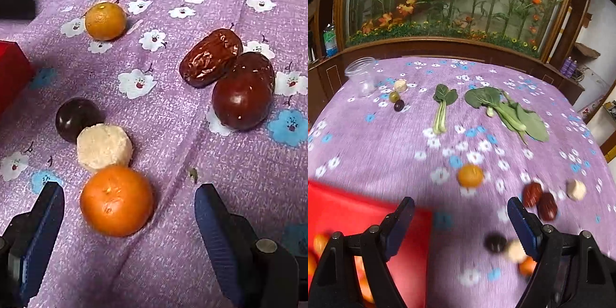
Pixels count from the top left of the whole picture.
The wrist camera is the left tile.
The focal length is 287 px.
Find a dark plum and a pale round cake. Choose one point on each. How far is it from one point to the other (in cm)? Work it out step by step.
Dark plum: at (78, 119), depth ≈ 16.4 cm
Pale round cake: at (105, 147), depth ≈ 14.8 cm
Offset in the image plane ≈ 2.2 cm
Depth offset = 16.4 − 14.8 = 1.6 cm
Total distance = √(offset in the image plane² + depth offset²) = √(2.2² + 1.6²) = 2.7 cm
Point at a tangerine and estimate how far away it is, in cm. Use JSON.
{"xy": [117, 200], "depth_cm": 11.9}
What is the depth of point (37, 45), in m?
0.260
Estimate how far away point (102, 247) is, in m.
0.130
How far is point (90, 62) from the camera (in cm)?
22.1
